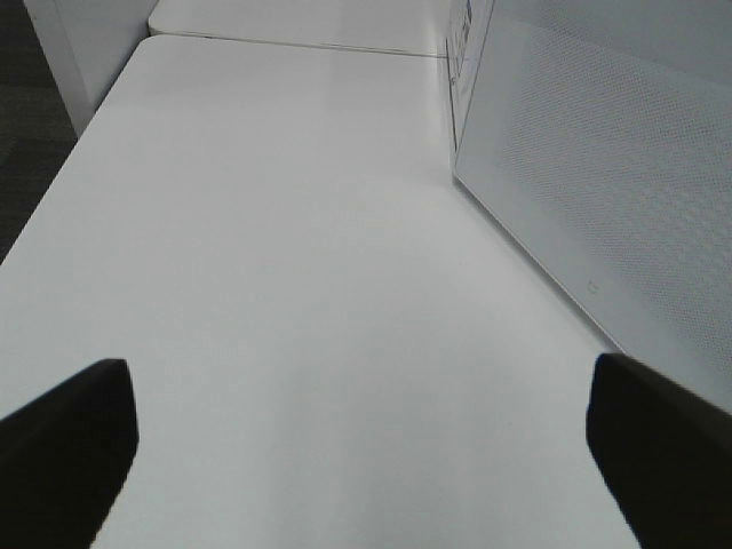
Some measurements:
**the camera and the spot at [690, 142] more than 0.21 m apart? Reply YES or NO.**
YES

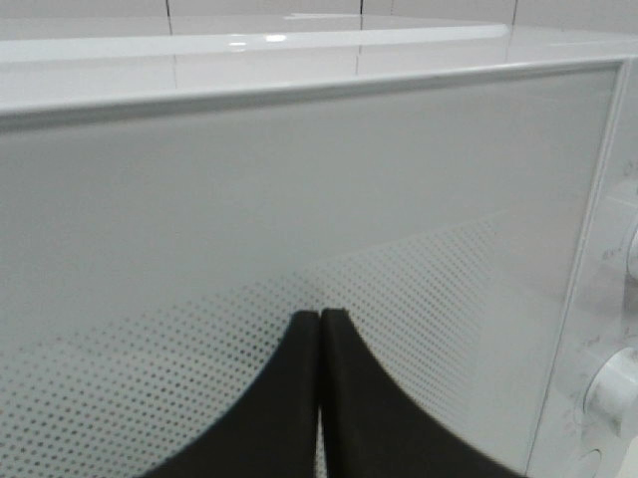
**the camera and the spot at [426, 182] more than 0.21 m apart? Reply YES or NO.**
NO

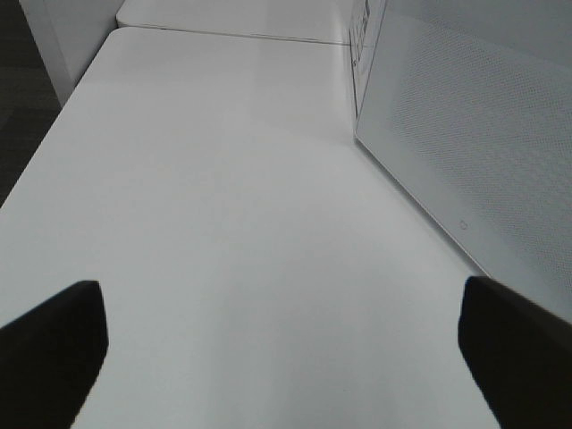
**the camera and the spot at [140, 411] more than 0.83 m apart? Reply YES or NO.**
NO

